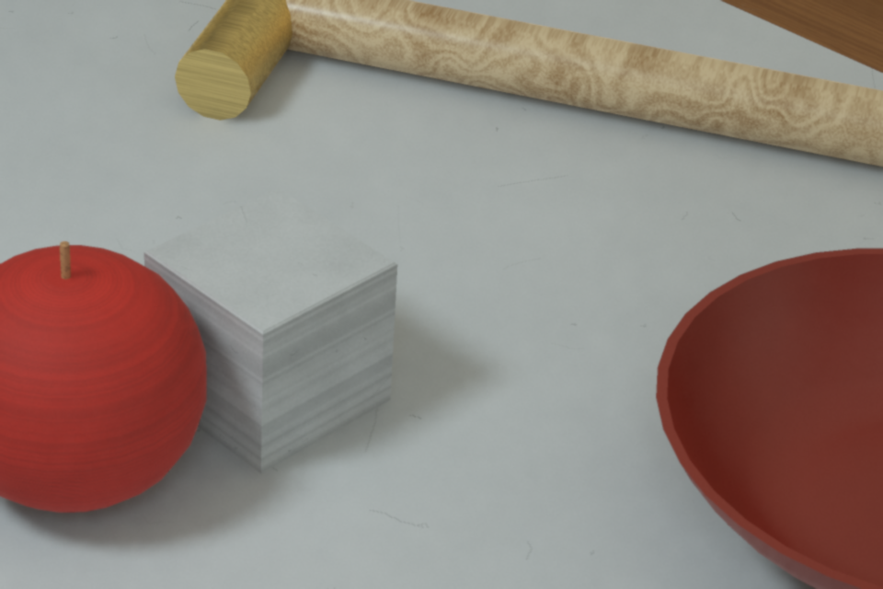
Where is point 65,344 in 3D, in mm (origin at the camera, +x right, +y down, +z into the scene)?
(-94, 13, 593)

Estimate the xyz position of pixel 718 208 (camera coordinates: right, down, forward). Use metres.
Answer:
(0.090, -0.028, 0.769)

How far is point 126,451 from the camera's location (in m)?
0.601

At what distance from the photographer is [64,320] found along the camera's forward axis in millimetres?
596

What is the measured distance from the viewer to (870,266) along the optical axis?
69.1 cm

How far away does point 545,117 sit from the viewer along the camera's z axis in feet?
2.654

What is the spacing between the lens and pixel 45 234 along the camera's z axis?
2.417ft

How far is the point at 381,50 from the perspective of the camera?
0.813m

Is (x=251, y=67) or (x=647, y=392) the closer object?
(x=647, y=392)

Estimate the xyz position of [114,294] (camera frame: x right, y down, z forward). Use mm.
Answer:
(-83, 0, 605)

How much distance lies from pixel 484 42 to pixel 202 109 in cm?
9.8

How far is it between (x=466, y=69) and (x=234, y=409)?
0.672 feet

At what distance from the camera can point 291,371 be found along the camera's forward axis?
638 mm

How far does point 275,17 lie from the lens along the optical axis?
0.809 metres

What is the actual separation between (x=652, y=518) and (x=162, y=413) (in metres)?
0.138

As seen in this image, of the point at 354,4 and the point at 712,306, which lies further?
the point at 354,4

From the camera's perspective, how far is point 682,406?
0.641m

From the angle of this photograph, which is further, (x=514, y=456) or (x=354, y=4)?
(x=354, y=4)

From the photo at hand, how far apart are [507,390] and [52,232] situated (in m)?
0.156

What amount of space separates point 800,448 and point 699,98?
16.5 cm

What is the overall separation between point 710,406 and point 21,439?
190mm
